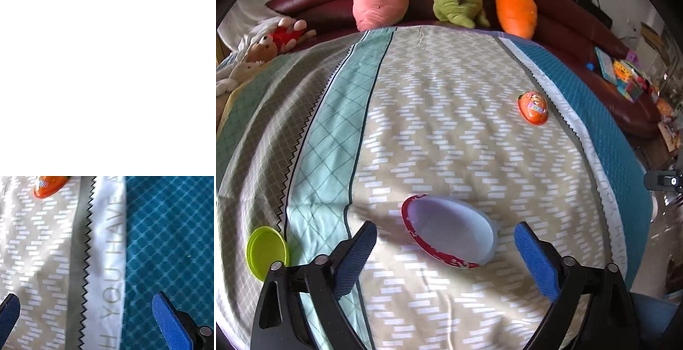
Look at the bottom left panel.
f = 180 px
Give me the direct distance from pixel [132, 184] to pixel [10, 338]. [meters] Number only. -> 0.250
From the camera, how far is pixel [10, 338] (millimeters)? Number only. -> 192
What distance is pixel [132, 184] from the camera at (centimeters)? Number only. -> 20.2
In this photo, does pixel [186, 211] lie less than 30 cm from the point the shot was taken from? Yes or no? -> Yes.
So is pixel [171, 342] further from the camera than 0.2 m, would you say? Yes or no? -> No.
